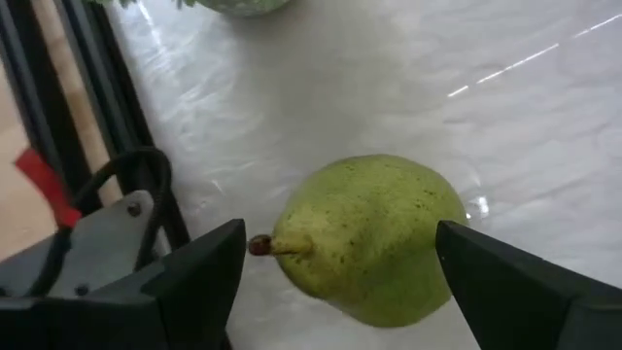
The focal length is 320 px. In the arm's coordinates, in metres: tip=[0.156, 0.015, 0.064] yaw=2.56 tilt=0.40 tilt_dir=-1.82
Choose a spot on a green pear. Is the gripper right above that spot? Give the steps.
Green pear: pixel (374, 238)
Spot straight below the gripper: (342, 232)
Error right in the picture ~ 0.012 m
Error up in the picture ~ -0.002 m
Picture right, in the arm's axes = (cos(yaw), sin(yaw)) = (cos(2.56), sin(2.56)) = (-0.836, 0.549)
Picture up, in the arm's axes = (-sin(yaw), cos(yaw)) = (-0.549, -0.836)
Move = error right * picture right + error up * picture up = 0.012 * (-0.836, 0.549) + (-0.002) * (-0.549, -0.836) = (-0.009, 0.008) m
Target = tip + move = (0.156, 0.015) + (-0.009, 0.008) = (0.147, 0.023) m
Length of the move = sqrt((-0.009)**2 + 0.008**2) = 0.012 m
Lined up (within 0.02 m)? 0.012 < 0.02, so yes
